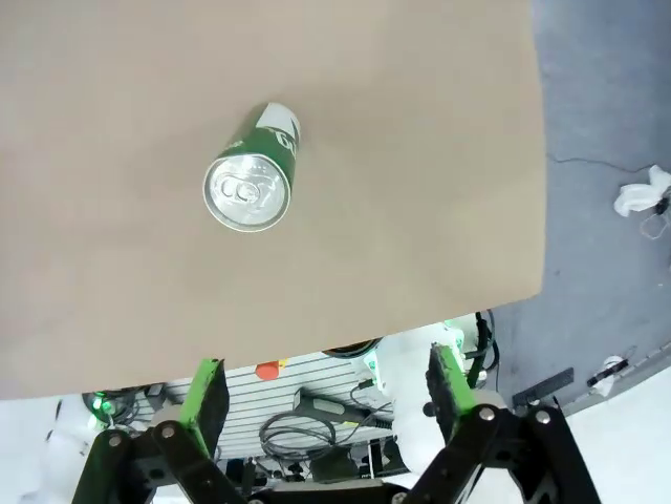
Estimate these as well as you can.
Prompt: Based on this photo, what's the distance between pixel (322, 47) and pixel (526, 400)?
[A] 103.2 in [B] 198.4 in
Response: [A] 103.2 in

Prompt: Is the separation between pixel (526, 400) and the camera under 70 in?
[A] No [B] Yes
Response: [A] No

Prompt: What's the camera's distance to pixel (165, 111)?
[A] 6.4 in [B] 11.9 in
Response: [B] 11.9 in

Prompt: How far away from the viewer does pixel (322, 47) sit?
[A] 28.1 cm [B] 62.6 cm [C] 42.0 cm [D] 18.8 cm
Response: [A] 28.1 cm

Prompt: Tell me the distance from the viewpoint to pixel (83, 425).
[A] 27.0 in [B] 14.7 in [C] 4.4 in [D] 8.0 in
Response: [A] 27.0 in

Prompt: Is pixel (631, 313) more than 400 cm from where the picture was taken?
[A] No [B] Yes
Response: [A] No

